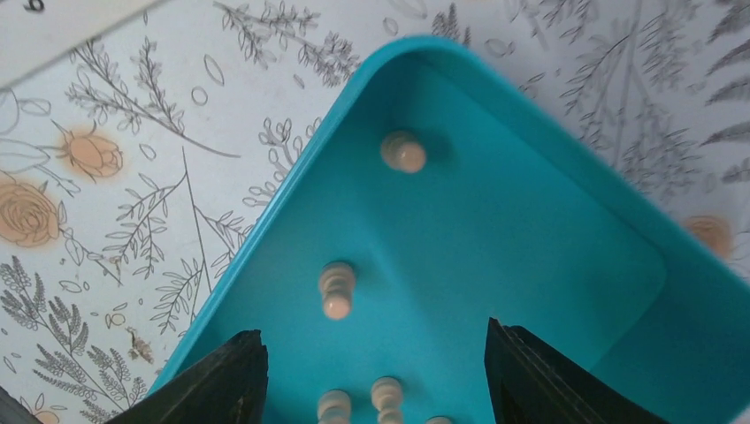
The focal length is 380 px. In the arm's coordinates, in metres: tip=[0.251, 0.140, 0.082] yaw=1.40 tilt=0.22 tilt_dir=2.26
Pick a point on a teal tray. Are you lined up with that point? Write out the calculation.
Teal tray: at (511, 234)
Going straight down, the gripper lands at: (362, 247)
Offset right in the image ≈ 0.068 m
Offset up in the image ≈ 0.003 m
Image right, in the arm's axes = (cos(yaw), sin(yaw)) = (cos(1.40), sin(1.40)) = (0.170, 0.985)
Image up, in the arm's axes = (-sin(yaw), cos(yaw)) = (-0.985, 0.170)
Move = offset right × image right + offset up × image up = 0.068 × (0.170, 0.985) + 0.003 × (-0.985, 0.170) = (0.009, 0.067) m
Goal = tip + move = (0.251, 0.140) + (0.009, 0.067) = (0.260, 0.207) m
Distance to move = √(0.009² + 0.067²) = 0.068 m
Lined up (within 0.02 m)? 0.068 ≥ 0.02, so no
